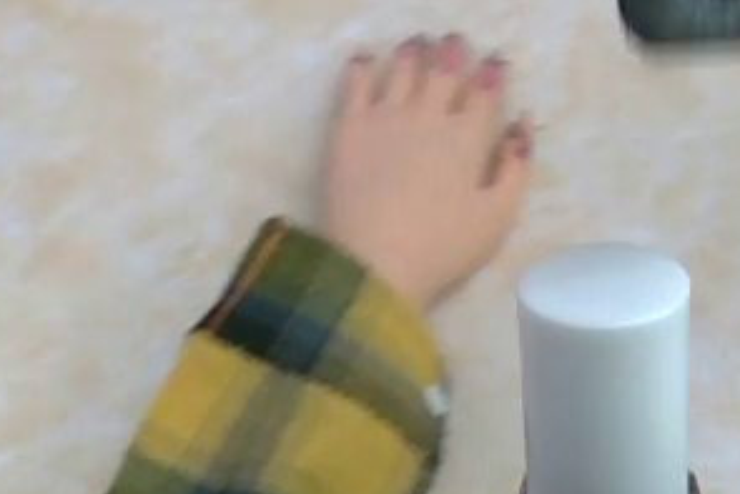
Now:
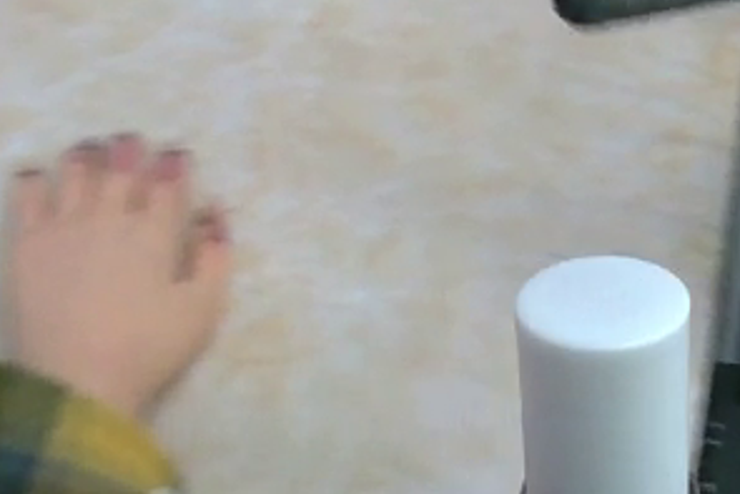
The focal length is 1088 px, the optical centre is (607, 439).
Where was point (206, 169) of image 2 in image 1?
[522, 83]
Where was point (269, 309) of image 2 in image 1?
[557, 232]
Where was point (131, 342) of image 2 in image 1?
[430, 238]
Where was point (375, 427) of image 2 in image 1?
hidden
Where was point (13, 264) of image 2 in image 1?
[337, 143]
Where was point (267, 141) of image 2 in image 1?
[584, 65]
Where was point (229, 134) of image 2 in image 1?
[550, 52]
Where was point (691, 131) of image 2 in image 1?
out of view
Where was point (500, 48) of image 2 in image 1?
out of view
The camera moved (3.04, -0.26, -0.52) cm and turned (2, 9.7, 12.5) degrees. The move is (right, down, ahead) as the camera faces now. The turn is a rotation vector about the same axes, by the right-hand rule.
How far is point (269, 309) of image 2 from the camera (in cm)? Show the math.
In image 1: (557, 232)
Lens distortion: small
With the camera's turn undone = (557, 232) rotated by (-2, -9.7, -12.5) degrees = (331, 302)
Disparity in x = 331 − 269 = 62 px
Pixels from centre = 331 − 607 = -276 px
Depth = (focal length × move right − pixels from centre × move ahead) / disparity = (1088 × 3.04 − (-276) × (-0.52)) / 62 = (3307.52 − 143.52) / 62 = 3164 / 62 = 51.0 cm
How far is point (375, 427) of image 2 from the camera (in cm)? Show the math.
In image 1: hidden, so can't triangulate
Estimated depth ≈ 48.4 cm
